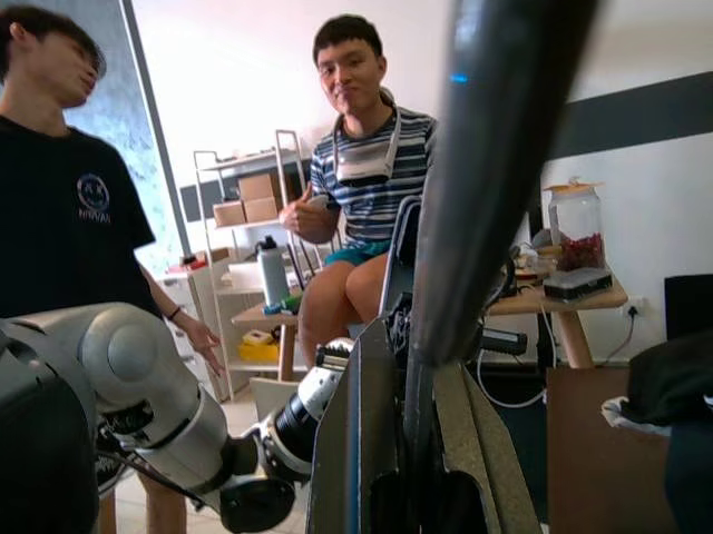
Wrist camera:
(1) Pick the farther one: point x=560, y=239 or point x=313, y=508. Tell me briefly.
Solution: Probably point x=560, y=239.
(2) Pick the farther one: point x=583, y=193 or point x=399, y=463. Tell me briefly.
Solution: Probably point x=583, y=193.
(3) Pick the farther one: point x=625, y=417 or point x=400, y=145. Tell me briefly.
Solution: Probably point x=400, y=145.
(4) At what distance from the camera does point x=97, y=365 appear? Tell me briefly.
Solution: It's 27.2 centimetres away.
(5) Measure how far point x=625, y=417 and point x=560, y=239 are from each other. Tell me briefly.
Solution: Close to 94.2 centimetres.
